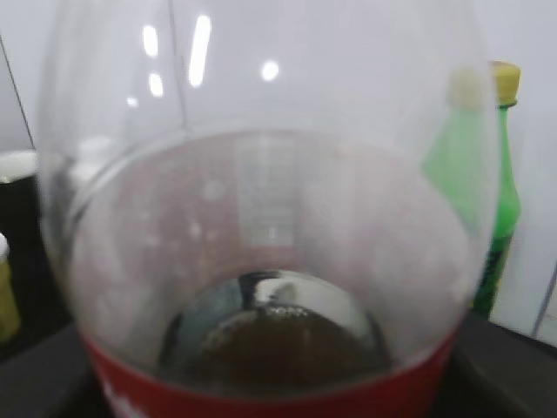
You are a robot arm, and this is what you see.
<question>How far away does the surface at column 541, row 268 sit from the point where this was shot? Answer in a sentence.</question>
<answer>The surface at column 541, row 268 sits about 33.5cm away.</answer>
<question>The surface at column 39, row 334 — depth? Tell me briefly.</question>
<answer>Looks like 33.5cm.</answer>
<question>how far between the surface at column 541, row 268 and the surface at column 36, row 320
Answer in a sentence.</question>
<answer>It's about 40.3cm.</answer>
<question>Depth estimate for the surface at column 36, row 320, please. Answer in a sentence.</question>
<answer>It's roughly 34.8cm from the lens.</answer>
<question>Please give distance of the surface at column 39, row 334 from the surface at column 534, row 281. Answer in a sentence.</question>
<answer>It comes to 38.9cm.</answer>
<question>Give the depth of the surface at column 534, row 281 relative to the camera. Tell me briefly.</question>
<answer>33.8cm, roughly.</answer>
